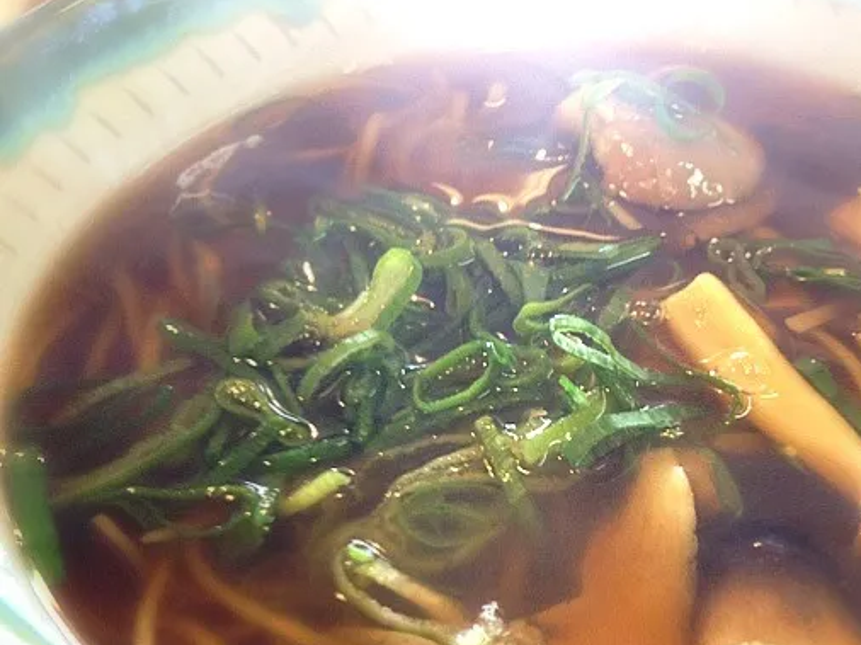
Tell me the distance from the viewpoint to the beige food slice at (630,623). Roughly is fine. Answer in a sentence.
It's 22 cm away.
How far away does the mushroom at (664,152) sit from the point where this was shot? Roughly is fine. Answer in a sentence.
The mushroom at (664,152) sits about 29 cm away.
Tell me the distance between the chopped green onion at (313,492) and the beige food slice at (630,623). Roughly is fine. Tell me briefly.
Approximately 5 cm.
